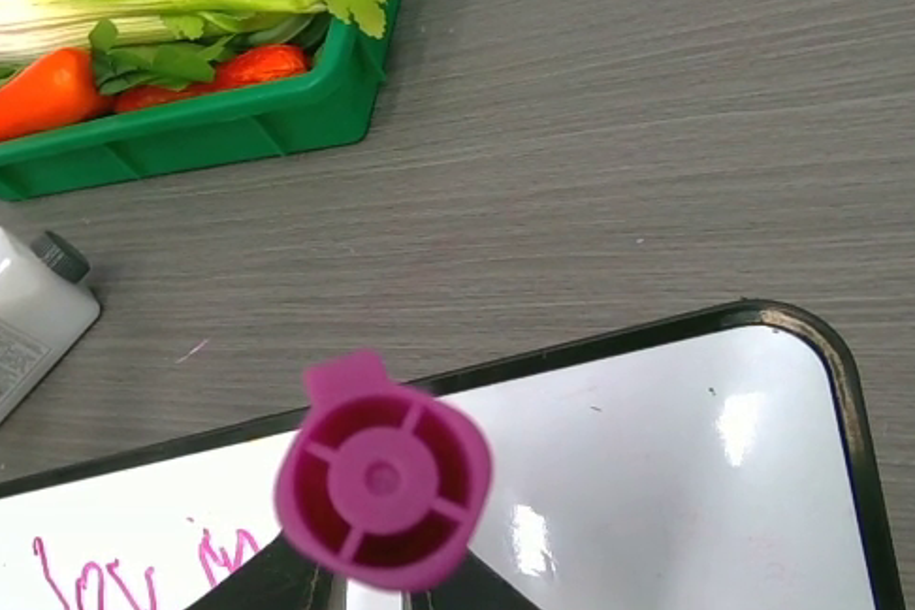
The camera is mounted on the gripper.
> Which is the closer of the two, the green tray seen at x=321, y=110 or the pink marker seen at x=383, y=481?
The pink marker.
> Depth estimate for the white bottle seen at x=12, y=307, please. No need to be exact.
About 44 centimetres.
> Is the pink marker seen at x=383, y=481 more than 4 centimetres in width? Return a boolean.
False
